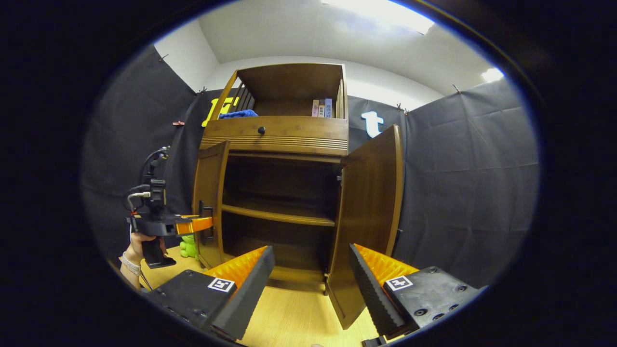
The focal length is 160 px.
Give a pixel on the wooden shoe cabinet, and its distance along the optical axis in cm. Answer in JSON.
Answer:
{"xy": [274, 132], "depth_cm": 49.2}

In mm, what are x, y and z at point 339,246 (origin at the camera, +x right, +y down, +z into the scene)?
(87, 228, 399)

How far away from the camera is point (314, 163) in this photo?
554 mm

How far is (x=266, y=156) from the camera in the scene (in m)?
0.49

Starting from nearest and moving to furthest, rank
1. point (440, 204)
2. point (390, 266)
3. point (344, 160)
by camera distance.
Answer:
point (390, 266) → point (344, 160) → point (440, 204)

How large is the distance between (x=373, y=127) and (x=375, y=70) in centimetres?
135.9

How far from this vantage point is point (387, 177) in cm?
20.7

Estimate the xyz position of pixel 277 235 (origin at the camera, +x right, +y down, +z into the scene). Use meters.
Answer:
(-0.190, 0.395, 0.844)

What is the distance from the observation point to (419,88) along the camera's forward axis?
1477 mm

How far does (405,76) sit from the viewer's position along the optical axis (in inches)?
60.25

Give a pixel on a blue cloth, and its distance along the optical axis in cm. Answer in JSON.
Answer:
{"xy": [238, 113], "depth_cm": 54.9}

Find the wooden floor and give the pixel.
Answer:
(294, 313)

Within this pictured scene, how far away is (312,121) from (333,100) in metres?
0.53

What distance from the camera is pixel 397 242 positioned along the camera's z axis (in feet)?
3.18

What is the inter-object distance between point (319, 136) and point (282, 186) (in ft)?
1.55

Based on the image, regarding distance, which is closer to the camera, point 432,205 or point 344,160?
point 344,160

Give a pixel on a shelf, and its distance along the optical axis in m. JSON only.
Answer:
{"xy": [277, 215], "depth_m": 0.507}

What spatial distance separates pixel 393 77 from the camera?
146.2 centimetres

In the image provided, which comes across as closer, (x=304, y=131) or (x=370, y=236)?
(x=370, y=236)

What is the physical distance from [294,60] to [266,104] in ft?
4.85

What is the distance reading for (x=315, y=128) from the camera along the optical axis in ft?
1.60
